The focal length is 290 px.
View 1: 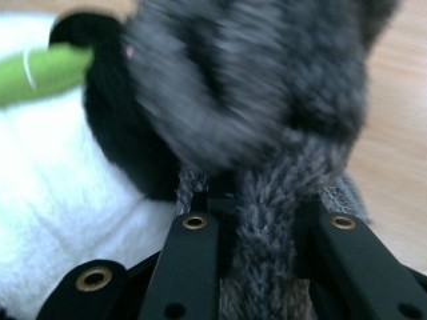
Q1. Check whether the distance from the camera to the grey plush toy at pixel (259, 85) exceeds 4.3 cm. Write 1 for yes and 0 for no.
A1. 1

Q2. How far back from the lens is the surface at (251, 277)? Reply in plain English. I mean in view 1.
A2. The range from the camera to the surface at (251, 277) is 7.1 cm.

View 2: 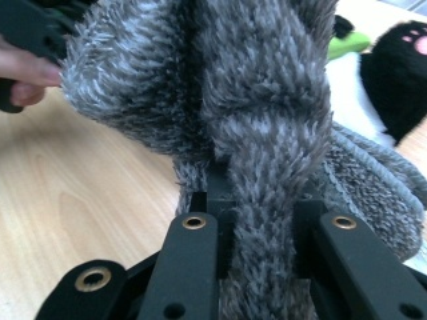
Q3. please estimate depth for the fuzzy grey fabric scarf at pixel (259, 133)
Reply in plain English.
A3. Relative to the camera, the fuzzy grey fabric scarf at pixel (259, 133) sits at a depth of 7.5 cm.

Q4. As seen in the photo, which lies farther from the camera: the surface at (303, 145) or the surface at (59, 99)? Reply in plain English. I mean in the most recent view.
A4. For the surface at (303, 145) versus the surface at (59, 99), the deeper object is the surface at (59, 99).

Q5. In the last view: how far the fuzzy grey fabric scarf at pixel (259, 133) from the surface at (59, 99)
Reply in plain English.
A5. The straight-line distance between the fuzzy grey fabric scarf at pixel (259, 133) and the surface at (59, 99) is 32.5 cm.

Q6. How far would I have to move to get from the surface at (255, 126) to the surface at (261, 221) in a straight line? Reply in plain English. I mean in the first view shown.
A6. Taking depth into account, the surface at (255, 126) and the surface at (261, 221) are 2.4 cm apart.

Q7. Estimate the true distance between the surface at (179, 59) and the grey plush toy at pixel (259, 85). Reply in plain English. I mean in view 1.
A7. In the real scene, the surface at (179, 59) and the grey plush toy at pixel (259, 85) are separated by 2.2 cm, point to point.

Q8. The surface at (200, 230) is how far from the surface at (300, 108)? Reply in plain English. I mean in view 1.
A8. The straight-line distance between the surface at (300, 108) and the surface at (200, 230) is 3.8 cm.

